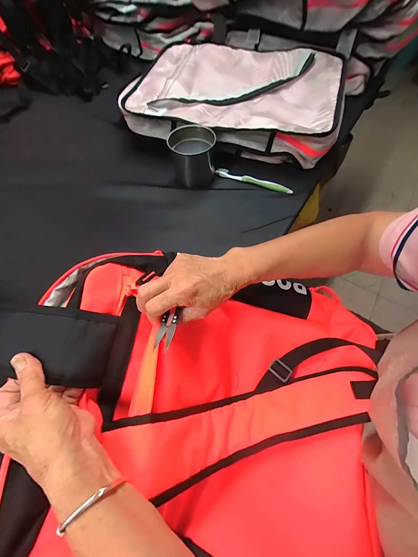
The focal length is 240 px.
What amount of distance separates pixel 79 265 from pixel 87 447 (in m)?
0.239

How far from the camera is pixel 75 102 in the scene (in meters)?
0.775

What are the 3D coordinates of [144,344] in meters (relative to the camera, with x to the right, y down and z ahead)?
(-0.080, 0.082, 0.301)

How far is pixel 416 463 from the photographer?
0.609ft

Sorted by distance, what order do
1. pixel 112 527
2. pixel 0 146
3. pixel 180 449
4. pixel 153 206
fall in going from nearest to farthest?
pixel 112 527 → pixel 180 449 → pixel 153 206 → pixel 0 146

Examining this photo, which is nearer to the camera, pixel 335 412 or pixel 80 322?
pixel 80 322

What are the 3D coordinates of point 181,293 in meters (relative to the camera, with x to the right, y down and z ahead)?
(-0.030, 0.016, 0.266)

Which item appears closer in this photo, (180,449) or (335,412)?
(180,449)

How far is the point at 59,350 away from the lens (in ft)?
0.864

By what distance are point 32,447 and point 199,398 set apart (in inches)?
7.49

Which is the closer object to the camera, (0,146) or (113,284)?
(113,284)

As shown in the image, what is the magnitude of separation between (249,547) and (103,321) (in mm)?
333

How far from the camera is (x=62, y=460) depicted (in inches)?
7.98

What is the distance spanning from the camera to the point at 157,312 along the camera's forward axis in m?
0.270

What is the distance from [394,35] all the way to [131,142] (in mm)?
837

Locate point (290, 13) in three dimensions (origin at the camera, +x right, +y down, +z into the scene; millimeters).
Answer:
(238, -775, 709)

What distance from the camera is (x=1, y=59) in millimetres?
744

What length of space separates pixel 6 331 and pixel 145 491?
226 mm

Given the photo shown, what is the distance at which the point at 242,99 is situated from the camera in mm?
638

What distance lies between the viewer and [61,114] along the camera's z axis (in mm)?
732

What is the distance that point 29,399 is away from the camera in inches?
8.75

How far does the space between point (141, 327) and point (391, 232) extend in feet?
1.084

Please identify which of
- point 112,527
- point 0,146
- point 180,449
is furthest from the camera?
point 0,146
